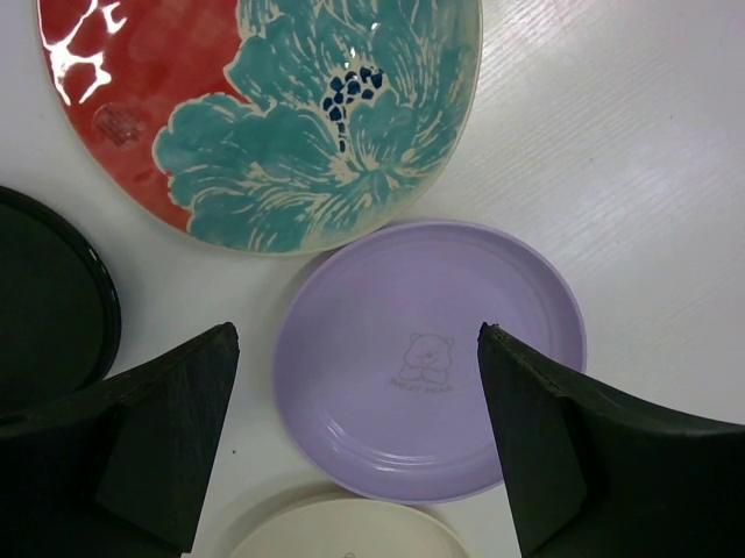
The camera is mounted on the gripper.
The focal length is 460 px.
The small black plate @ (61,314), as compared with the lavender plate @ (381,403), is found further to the left in the image.
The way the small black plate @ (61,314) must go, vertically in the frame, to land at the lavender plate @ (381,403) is down.
